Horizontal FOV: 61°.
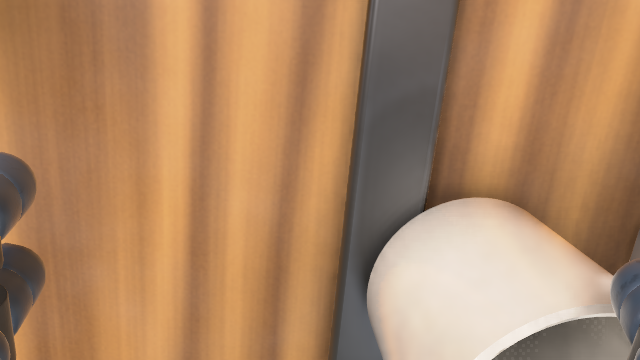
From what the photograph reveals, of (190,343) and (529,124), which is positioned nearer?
(529,124)

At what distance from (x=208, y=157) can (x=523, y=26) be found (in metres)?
0.137

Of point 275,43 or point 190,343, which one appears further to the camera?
point 190,343

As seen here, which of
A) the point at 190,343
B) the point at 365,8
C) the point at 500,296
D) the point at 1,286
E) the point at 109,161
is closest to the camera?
the point at 1,286

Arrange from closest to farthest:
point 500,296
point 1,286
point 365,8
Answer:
point 1,286, point 500,296, point 365,8

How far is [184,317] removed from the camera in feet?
0.847

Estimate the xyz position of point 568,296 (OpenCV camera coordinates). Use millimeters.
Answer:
(69, 32, 150)

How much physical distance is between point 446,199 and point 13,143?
0.613 ft

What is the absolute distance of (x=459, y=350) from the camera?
0.500 ft

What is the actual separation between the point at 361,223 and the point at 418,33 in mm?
80

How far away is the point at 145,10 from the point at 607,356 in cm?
22.0

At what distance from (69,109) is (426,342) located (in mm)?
169

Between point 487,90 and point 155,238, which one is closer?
point 487,90

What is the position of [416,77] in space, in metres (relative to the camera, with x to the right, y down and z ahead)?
(0.037, -0.039, 0.207)

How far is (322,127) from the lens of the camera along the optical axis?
22.5 centimetres

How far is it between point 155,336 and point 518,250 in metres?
0.176

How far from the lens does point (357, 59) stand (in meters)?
0.215

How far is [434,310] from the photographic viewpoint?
0.172 m

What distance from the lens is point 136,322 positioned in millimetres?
260

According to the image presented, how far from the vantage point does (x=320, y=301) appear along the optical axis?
25.3 centimetres

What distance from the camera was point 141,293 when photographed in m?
0.255

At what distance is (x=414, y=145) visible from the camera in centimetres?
21.6

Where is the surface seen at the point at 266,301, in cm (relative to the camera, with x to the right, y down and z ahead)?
(-2.5, 5.7, 25.4)
